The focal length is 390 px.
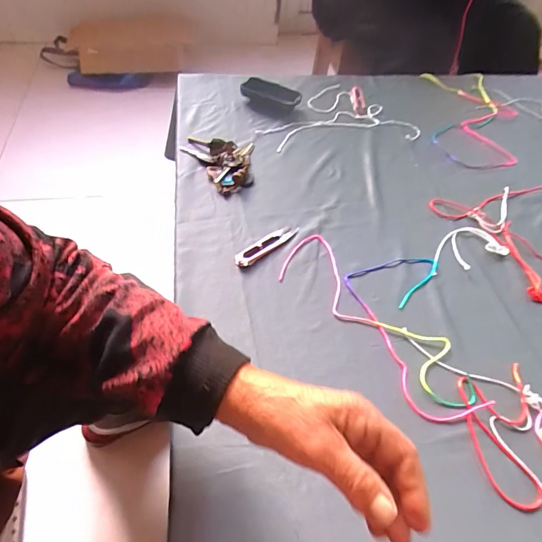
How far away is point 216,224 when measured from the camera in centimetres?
54.1

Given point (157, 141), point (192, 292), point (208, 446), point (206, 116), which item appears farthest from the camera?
point (157, 141)

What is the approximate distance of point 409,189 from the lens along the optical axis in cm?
61.7

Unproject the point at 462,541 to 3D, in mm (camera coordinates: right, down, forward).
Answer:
(164, 232, 327)

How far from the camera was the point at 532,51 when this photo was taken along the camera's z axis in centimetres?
115.6

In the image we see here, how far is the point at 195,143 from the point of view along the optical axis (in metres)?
0.657

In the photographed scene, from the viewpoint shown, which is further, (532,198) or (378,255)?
(532,198)

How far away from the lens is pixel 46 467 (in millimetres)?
711

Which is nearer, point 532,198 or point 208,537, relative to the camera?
point 208,537

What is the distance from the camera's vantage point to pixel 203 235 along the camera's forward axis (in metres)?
0.528

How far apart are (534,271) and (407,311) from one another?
0.209m

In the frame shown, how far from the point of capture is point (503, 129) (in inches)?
31.04

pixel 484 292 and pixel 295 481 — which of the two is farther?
pixel 484 292

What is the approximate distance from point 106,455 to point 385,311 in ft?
2.038

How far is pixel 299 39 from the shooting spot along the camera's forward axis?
2.145 meters

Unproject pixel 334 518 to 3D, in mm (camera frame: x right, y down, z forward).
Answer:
(55, 217, 333)

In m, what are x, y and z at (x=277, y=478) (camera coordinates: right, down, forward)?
(0.005, 0.191, 0.347)

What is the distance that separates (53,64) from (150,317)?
1.981 meters

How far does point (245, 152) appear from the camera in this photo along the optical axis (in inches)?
25.56

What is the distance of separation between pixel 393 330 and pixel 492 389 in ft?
0.387

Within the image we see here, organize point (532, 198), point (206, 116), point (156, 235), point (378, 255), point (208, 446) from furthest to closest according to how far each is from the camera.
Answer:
point (156, 235)
point (206, 116)
point (532, 198)
point (378, 255)
point (208, 446)

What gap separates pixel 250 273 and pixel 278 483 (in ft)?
0.801

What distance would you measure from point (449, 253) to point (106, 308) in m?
0.453
